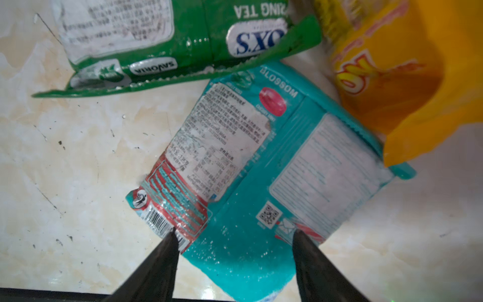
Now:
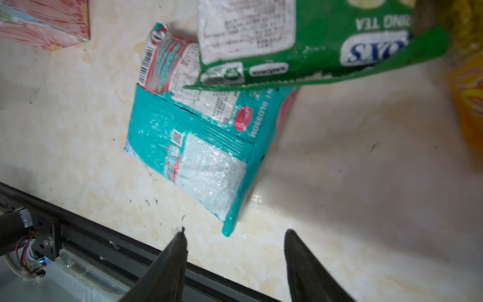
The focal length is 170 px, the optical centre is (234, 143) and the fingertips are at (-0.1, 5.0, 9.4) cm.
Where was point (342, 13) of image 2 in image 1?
[219, 0]
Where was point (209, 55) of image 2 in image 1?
[77, 52]
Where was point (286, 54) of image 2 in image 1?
[168, 47]
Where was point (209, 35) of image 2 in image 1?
[71, 25]
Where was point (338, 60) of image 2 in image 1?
[227, 51]
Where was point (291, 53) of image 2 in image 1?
[174, 45]
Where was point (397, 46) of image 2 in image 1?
[278, 35]
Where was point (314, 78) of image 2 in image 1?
[206, 72]
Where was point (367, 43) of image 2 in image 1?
[250, 32]
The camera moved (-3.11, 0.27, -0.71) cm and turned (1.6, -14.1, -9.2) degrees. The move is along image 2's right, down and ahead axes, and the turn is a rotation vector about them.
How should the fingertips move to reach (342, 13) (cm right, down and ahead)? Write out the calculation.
Match in image 1: (219, 0)
Lens distortion: small
Corrected for the turn = (219, 0) rotated by (-1.6, 14.1, 9.2) degrees = (284, 7)
Parallax in x = 284 - 342 = -58 px
Pixels from centre = 284 - 234 = 50 px
Depth = (focal length × move right - pixels from centre × move ahead) / parallax = (170 × (-3.11) - 50 × (-0.71)) / (-58) = (-528.7 - (-35.5)) / (-58) = -493.2 / (-58) = 8.5 cm
Right of the camera ≈ 5.4 cm
Down from the camera ≈ -6.1 cm
Offset = (right, down, depth) - fingertips = (5.4, -6.1, 8.5) - (-0.1, 5.0, 9.4) = (5.5, -11.1, -0.9) cm
Is that point where the fingertips would close? no
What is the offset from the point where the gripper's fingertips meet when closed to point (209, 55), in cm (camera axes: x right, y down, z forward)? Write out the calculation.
Match in image 1: (77, 52)
Lens distortion: small
Corrected for the turn = (77, 52) rotated by (-1.6, 14.1, 9.2) degrees = (155, 55)
Parallax in x = 155 - 209 = -54 px
Pixels from centre = 155 - 234 = -79 px
Depth = (focal length × move right - pixels from centre × move ahead) / parallax = (170 × (-3.11) - (-79) × (-0.71)) / (-54) = (-528.7 - 56.09) / (-54) = -584.79 / (-54) = 10.8 cm
Right of the camera ≈ -1.6 cm
Down from the camera ≈ -5.2 cm
Offset = (right, down, depth) - fingertips = (-1.6, -5.2, 10.8) - (-0.1, 5.0, 9.4) = (-1.5, -10.2, 1.4) cm
Is that point where the fingertips would close? no
